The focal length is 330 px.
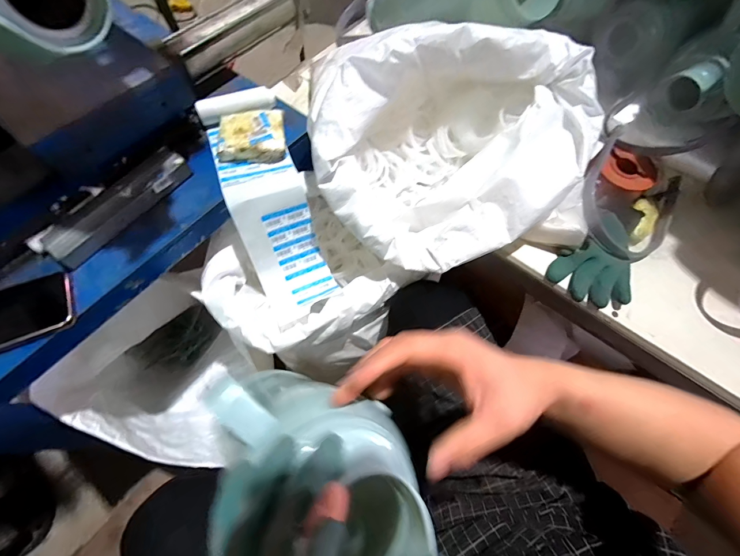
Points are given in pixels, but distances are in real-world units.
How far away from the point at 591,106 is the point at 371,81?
1.018ft

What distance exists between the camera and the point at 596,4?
0.597 meters

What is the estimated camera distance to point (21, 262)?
44.0 centimetres

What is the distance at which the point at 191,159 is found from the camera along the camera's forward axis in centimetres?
51.6

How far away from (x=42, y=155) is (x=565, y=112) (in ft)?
2.198

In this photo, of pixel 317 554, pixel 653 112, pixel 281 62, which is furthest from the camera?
pixel 281 62

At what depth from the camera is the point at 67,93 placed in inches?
16.00

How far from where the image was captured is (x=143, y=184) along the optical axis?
1.533ft

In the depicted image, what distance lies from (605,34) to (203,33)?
2.311 feet

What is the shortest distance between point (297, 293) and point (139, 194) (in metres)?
0.259

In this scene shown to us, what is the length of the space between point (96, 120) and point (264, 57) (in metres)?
1.100

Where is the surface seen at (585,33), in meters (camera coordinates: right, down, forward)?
(0.404, -0.458, 0.626)

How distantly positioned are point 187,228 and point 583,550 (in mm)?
604

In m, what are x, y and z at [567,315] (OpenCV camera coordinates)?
(0.333, 0.064, 0.564)

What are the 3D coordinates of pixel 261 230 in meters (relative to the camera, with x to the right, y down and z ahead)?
(-0.166, -0.072, 0.512)

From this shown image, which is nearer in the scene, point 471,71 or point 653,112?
point 471,71

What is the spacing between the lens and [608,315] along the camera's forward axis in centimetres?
50.5

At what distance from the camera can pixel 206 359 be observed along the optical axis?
33.49 inches

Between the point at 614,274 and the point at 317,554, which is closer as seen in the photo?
the point at 317,554

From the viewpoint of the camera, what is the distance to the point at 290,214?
1.691ft

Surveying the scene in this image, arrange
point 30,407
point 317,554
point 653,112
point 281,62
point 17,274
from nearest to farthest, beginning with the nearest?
point 317,554 < point 17,274 < point 30,407 < point 653,112 < point 281,62

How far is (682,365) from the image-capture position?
1.578 ft

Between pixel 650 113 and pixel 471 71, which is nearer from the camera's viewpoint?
pixel 471 71
